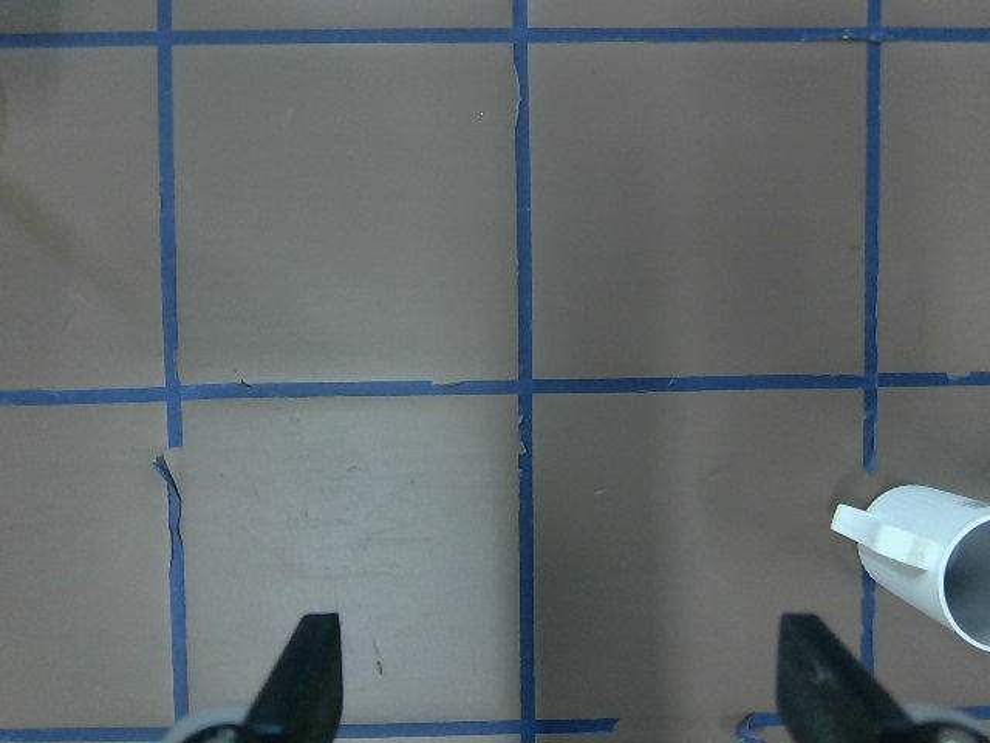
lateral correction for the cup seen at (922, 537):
Right.
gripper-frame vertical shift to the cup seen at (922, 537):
Down by 6 cm.
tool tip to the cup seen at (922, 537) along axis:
25 cm.
